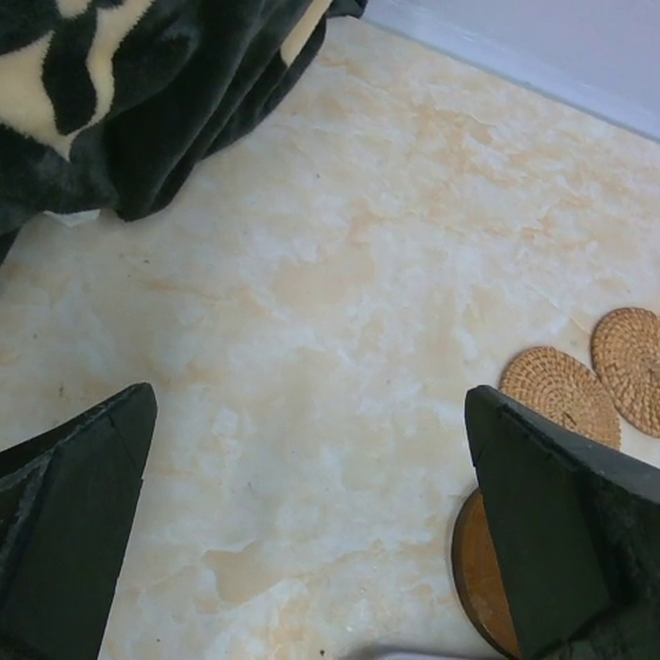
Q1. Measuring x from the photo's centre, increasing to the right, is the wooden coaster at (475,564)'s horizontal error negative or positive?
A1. positive

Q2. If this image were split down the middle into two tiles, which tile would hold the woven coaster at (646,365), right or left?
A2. right

